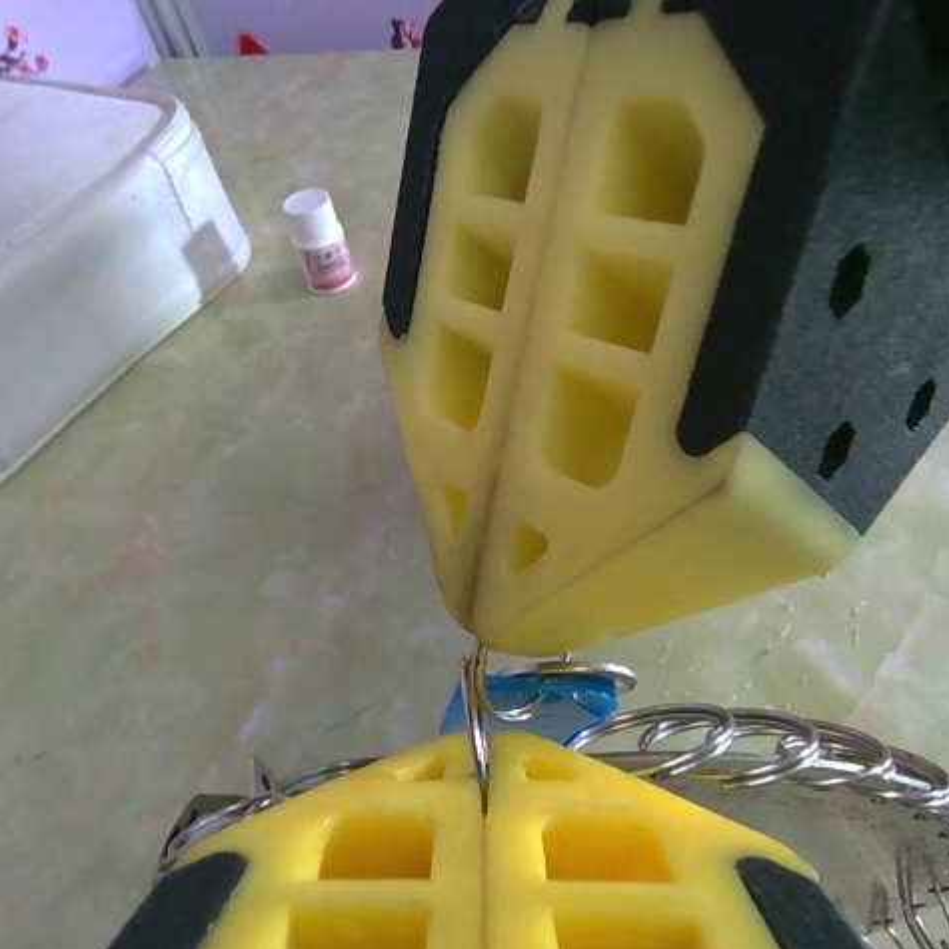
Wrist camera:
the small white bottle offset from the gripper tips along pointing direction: 36cm
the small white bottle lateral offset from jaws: 9cm to the left
